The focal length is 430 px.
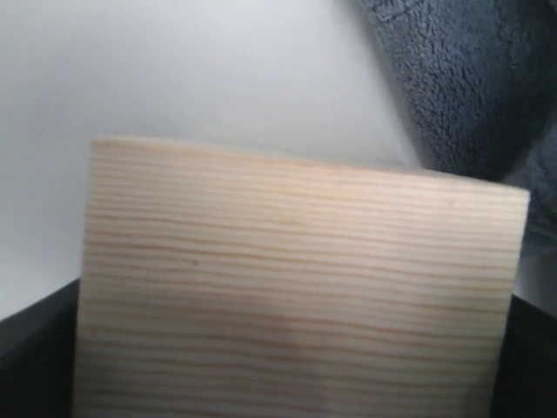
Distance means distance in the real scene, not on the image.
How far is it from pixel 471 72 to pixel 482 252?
0.085m

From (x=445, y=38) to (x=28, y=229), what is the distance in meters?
0.159

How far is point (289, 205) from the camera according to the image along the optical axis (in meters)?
0.073

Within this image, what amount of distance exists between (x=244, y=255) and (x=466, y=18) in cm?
11.2

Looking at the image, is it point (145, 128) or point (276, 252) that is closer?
point (276, 252)

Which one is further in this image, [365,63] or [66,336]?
[365,63]

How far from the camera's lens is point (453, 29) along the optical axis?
0.137m

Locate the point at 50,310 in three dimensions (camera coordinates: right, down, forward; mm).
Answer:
(-41, 21, 77)

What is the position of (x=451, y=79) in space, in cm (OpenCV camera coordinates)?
(5.7, -3.7, 14.1)

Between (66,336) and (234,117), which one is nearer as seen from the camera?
(66,336)

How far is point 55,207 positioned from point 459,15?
0.500 ft

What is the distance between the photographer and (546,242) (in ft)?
0.418

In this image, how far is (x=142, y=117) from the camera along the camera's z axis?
0.153m

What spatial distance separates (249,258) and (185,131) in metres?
0.092

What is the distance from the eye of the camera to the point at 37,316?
0.245 ft

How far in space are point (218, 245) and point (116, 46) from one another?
0.108 metres

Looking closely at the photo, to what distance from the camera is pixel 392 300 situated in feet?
0.243

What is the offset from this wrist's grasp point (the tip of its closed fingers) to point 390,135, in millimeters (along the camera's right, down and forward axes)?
(39, -54, 34)

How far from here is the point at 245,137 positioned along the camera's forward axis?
0.508 ft

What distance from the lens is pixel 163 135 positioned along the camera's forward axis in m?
0.154

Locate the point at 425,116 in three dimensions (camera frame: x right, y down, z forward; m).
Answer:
(0.050, -0.026, 0.147)

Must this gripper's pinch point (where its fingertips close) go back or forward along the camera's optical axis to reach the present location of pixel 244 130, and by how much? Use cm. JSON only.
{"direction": "forward", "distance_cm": 3.4}

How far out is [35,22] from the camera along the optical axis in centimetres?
14.9

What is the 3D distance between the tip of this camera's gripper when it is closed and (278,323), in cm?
4.9

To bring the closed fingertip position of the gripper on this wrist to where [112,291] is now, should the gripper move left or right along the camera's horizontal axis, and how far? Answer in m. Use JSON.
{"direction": "left", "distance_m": 0.029}
